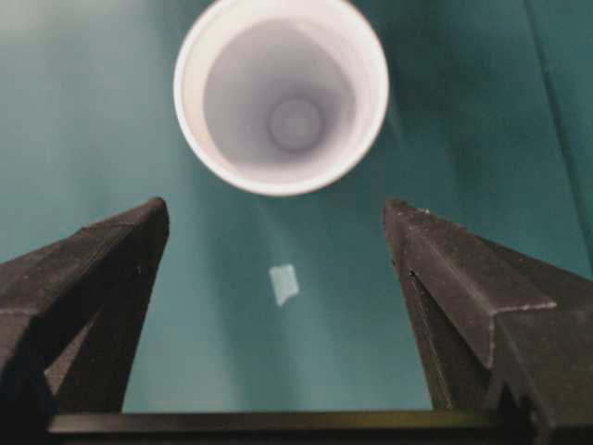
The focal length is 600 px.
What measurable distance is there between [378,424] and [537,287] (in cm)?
3.5

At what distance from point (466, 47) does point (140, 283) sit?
0.761 ft

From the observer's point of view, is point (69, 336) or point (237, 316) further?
point (237, 316)

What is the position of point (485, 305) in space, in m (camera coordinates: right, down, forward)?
(0.029, 0.011, 0.089)

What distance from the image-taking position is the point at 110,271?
11.2 cm

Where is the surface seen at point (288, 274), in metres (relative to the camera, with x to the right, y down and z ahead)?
(-0.002, 0.022, 0.306)

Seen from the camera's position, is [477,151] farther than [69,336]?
Yes

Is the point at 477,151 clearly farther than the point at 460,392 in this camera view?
Yes

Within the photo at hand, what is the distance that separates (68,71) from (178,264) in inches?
4.55

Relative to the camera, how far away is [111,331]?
12.1 cm

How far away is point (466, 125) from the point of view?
0.994ft

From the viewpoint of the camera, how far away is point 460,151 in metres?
0.303

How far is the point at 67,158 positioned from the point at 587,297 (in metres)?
0.279

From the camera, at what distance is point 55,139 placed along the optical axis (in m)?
0.313

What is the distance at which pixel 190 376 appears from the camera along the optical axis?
30.8cm

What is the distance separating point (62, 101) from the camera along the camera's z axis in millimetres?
313

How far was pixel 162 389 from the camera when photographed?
30.9 cm
